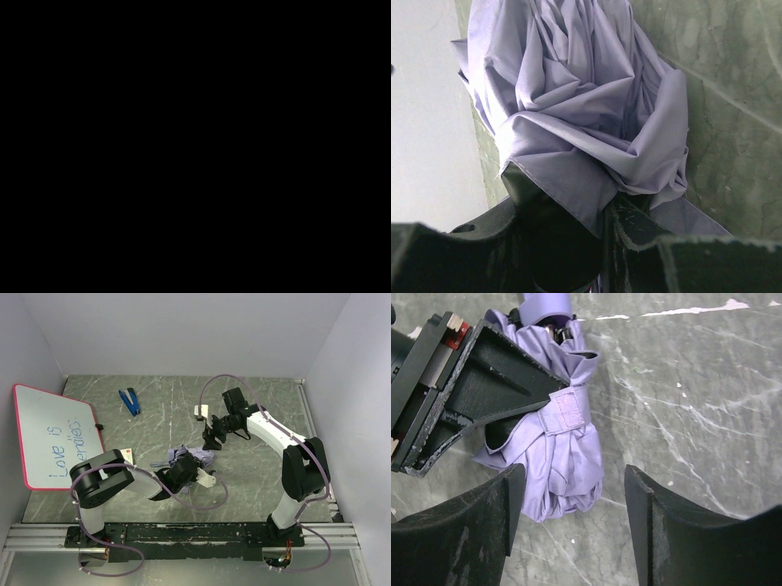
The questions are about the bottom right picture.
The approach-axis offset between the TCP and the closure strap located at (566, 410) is 60mm.
